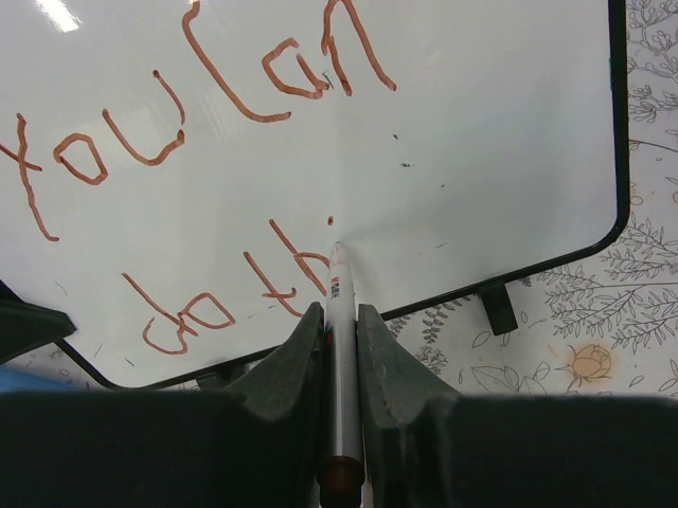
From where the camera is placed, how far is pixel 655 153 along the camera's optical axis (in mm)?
259

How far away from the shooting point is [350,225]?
0.689ft

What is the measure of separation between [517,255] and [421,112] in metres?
0.086

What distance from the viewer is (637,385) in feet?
0.734

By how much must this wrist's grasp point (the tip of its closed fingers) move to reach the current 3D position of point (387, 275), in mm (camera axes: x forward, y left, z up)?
(76, -22, 9)

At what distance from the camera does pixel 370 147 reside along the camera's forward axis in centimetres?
18.9

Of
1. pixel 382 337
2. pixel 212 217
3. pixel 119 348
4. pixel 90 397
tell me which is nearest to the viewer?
pixel 90 397

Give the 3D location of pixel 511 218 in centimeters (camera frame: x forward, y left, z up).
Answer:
(20.6, -7.8, 1.6)

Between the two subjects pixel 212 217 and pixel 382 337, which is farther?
pixel 212 217

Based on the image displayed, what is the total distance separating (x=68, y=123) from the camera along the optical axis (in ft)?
0.606

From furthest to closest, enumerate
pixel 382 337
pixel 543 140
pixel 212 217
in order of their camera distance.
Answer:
1. pixel 212 217
2. pixel 543 140
3. pixel 382 337

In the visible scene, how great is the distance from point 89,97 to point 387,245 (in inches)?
5.41

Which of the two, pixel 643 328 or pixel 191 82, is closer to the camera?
pixel 191 82

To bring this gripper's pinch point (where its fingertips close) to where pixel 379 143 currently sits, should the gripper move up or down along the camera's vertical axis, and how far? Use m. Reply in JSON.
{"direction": "up", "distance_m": 0.065}

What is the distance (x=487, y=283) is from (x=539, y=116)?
0.274ft

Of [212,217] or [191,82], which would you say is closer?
[191,82]

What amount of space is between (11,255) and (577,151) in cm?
26.2

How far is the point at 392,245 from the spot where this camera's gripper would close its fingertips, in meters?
0.075

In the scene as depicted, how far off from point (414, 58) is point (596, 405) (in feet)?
0.524

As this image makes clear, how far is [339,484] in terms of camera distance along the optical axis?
82mm

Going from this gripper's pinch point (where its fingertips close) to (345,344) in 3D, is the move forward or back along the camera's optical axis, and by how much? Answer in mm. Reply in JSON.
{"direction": "back", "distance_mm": 28}

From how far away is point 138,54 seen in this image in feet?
0.557

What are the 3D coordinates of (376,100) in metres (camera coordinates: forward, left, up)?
(0.178, -0.015, 0.060)

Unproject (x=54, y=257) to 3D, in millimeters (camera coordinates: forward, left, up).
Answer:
(221, 137, -2)

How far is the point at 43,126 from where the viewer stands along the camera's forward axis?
186 millimetres

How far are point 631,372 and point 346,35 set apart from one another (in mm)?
210

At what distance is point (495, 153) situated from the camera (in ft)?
0.622
